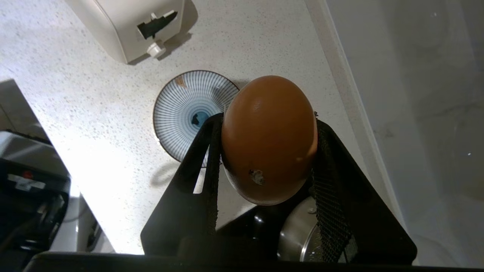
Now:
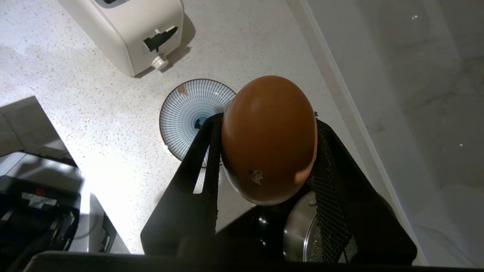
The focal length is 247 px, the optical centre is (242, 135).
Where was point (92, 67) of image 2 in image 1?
[80, 50]
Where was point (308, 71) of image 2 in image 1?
[317, 67]
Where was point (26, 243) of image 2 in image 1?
[12, 226]
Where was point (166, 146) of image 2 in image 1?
[160, 141]
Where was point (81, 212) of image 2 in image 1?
[71, 196]
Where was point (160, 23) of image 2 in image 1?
[157, 6]
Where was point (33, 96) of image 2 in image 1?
[12, 80]
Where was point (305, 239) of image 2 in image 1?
[304, 246]
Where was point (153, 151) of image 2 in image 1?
[145, 146]
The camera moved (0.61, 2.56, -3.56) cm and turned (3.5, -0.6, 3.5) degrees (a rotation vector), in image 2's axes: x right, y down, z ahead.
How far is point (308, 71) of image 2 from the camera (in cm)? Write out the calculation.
Match in image 1: (317, 67)
Lens distortion: small
Without the rotation = (317, 67) rotated by (-3.5, 0.6, -3.5) degrees = (315, 78)
Shift in x = 315 - 308 = 7 px, too small to triangulate
Depth: about 58.2 cm
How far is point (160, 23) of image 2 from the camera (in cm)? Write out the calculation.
Match in image 1: (157, 6)
Lens distortion: small
Without the rotation = (157, 6) rotated by (-3.5, 0.6, -3.5) degrees = (155, 30)
Shift in y = 30 - 23 = 7 px, too small to triangulate
Depth: about 34.8 cm
